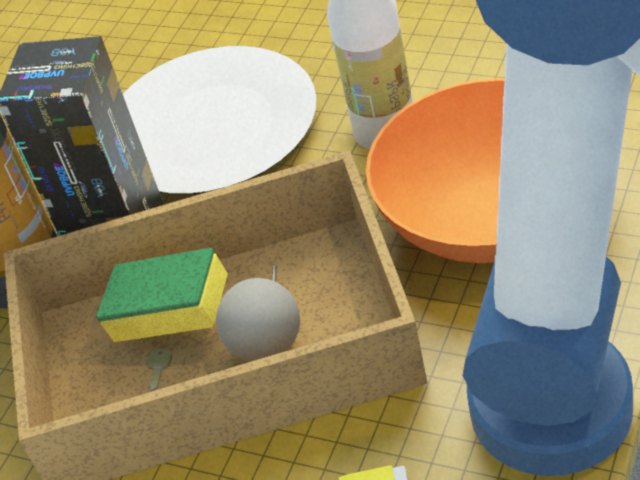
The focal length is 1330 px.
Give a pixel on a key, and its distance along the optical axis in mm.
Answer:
(158, 365), 1082 mm

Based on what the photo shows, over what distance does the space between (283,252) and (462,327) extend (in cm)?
18.0

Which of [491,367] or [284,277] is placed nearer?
[491,367]

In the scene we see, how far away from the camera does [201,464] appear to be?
101.3cm

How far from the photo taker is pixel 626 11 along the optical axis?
25.38 inches

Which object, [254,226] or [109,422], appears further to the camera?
[254,226]

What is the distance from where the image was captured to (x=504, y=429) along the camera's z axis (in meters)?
0.943

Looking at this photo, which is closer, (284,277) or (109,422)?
(109,422)

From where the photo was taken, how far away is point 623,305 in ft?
3.428

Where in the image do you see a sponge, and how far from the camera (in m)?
(162, 295), 1.051 m

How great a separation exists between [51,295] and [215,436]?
0.222 meters

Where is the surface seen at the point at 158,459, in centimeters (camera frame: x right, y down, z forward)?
(-12.3, 16.7, 101.6)

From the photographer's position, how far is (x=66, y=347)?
1118 millimetres

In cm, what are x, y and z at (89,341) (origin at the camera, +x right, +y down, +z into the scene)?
(-19.3, 8.5, 111.8)

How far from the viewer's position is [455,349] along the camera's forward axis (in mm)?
1045

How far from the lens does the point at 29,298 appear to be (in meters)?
1.114

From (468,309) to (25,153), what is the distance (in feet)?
1.251

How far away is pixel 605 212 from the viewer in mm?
800

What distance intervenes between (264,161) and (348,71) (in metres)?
0.120
